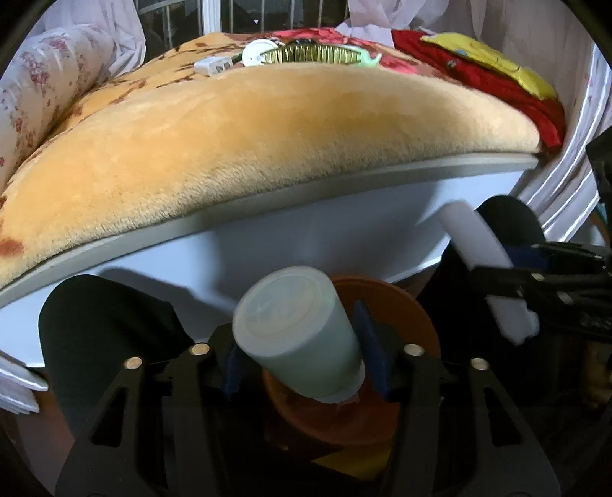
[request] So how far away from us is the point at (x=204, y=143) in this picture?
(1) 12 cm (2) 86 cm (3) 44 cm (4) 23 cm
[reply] 1
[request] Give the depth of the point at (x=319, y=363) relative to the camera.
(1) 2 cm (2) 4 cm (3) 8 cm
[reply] 3
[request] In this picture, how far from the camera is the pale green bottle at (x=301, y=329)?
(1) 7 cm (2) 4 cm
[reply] 1
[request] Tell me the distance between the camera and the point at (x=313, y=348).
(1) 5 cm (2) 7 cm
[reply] 2
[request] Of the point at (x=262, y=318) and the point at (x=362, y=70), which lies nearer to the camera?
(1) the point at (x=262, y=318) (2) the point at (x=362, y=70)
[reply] 1
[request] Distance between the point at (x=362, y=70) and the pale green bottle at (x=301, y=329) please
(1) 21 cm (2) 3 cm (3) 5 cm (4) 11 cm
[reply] 1
